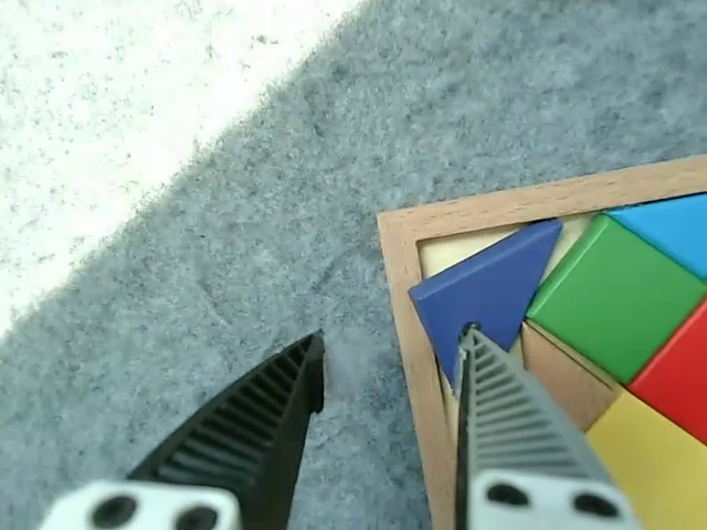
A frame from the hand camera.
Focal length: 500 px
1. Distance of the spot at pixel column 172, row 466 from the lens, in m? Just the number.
0.083
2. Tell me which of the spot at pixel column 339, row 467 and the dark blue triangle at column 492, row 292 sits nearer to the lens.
dark blue triangle at column 492, row 292
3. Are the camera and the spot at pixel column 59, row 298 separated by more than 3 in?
yes
